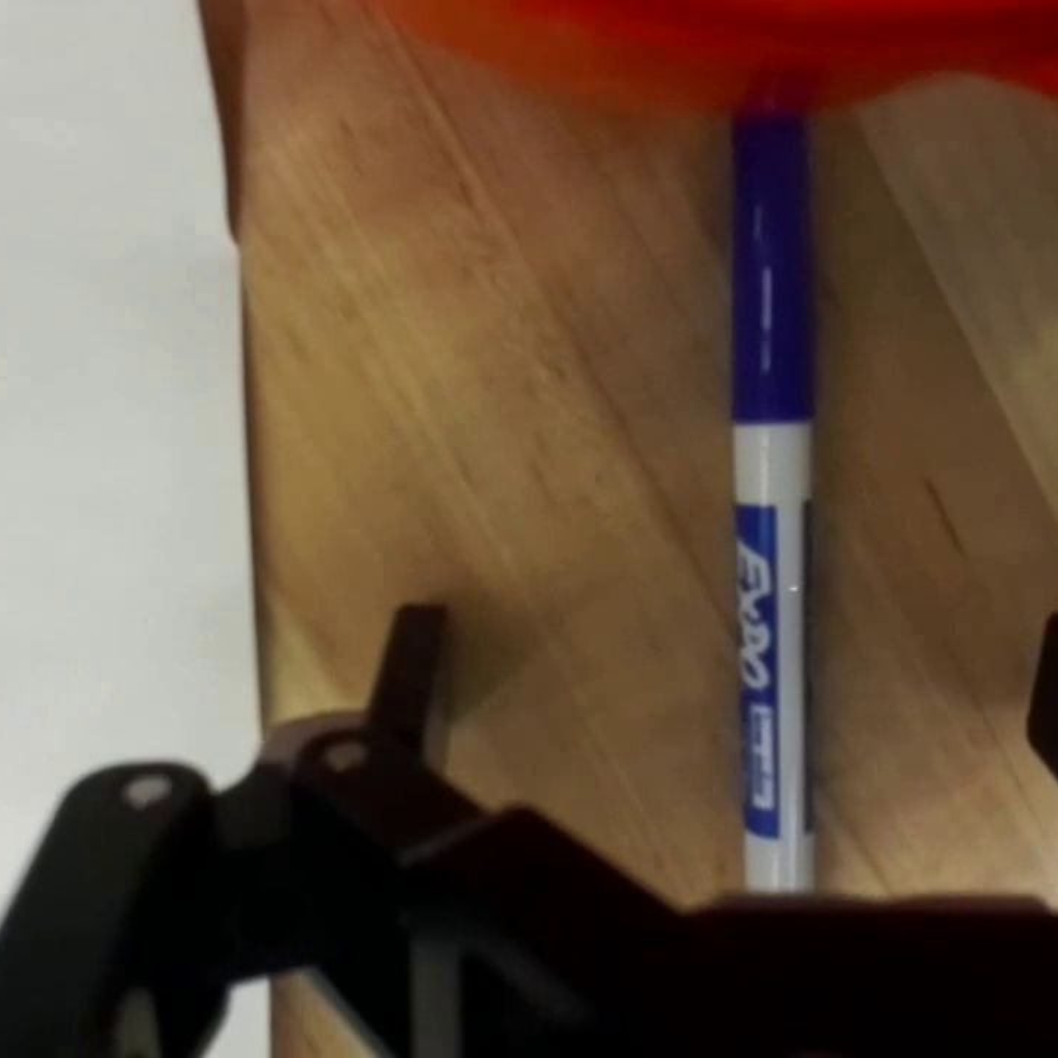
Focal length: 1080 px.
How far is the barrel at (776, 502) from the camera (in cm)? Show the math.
True size ≈ 1.1 cm
Edge pixels: (734, 502), (809, 502)
Size in the image = 809 - 734 = 75 px
Distance = focal length · true size / size in the image = 1080 · 1.1 / 75 = 15.8 cm
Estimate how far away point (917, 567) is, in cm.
16.5
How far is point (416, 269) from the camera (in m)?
0.156
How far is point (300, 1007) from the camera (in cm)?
17.0
